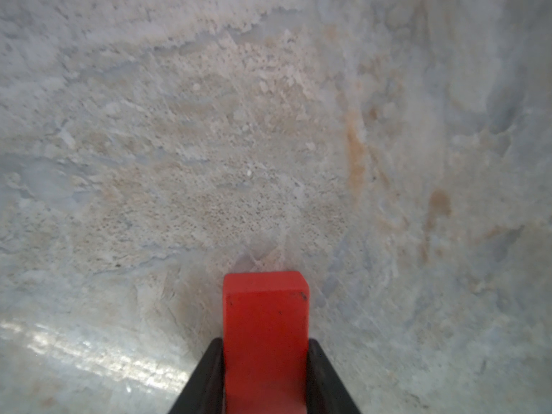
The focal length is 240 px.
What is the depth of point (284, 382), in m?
0.085
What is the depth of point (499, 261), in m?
0.112
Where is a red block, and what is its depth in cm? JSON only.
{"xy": [264, 299], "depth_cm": 8.0}
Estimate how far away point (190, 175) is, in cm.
8.9
